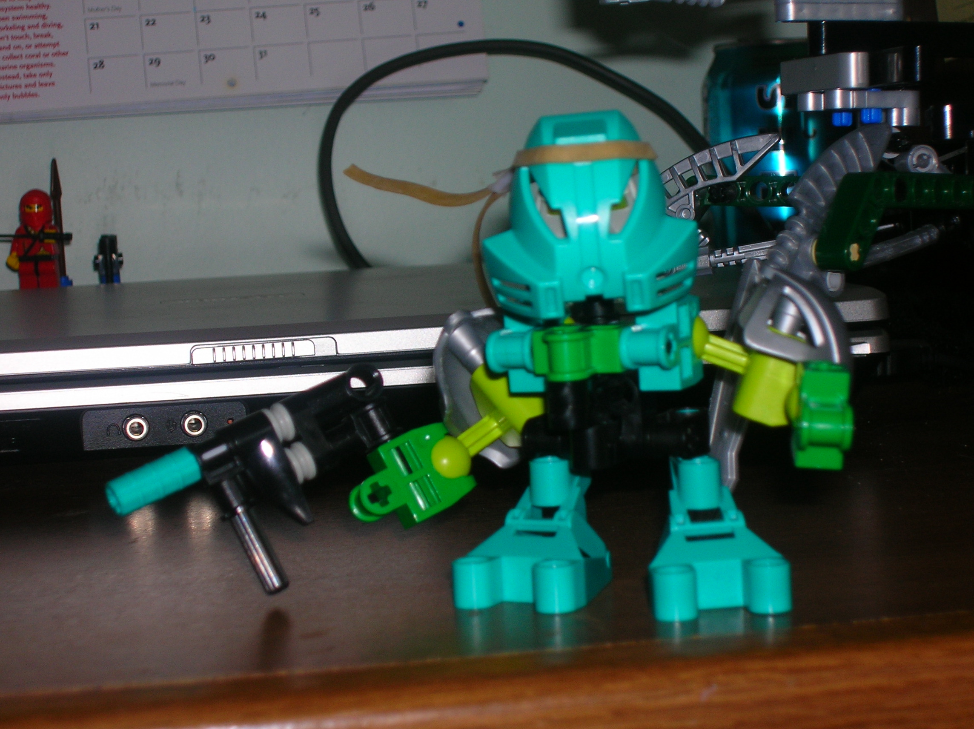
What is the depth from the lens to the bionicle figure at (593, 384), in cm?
40.3
